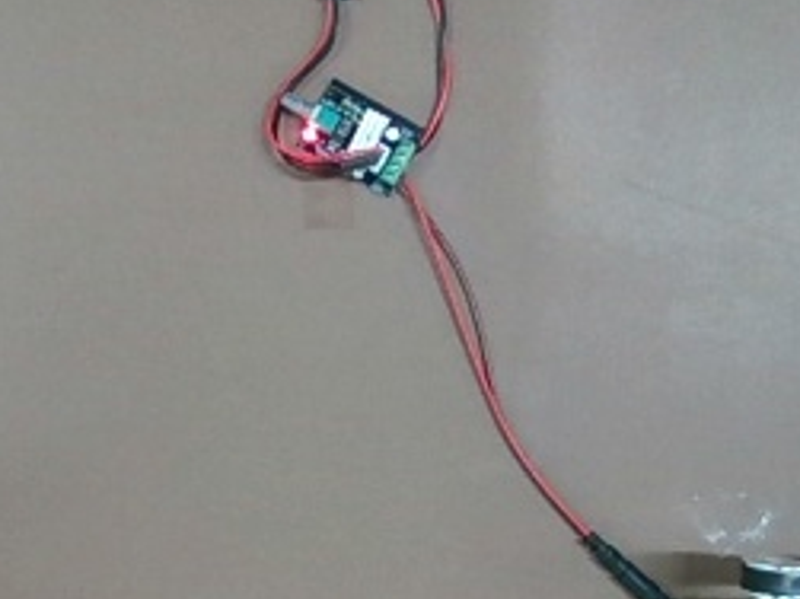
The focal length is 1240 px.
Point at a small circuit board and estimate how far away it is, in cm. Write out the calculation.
Position in the image: (349, 129)
Edges: (308, 106), (407, 164)
Size in the image = √((407 − 308)² + (164 − 106)²) = 115 px
Actual size ≈ 5.2 cm
Distance = focal length × actual size ÷ size in the image = 1240 × 5.2 ÷ 115 = 56.1 cm
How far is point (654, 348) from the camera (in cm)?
58.4
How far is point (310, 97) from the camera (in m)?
0.569
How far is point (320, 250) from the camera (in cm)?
57.6
